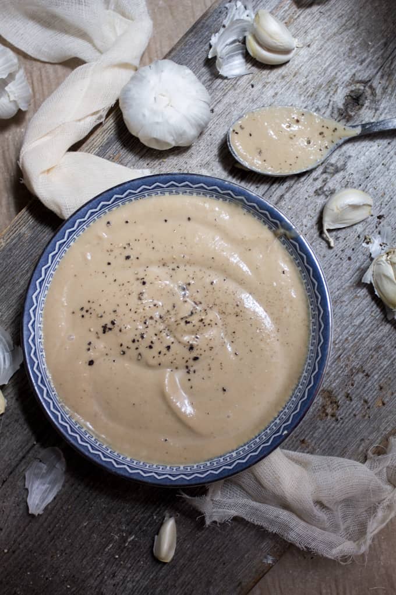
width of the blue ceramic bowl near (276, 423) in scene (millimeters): 152
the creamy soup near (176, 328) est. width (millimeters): 131
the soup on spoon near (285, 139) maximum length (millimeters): 68
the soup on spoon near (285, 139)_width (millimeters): 36
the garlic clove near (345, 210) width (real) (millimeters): 18
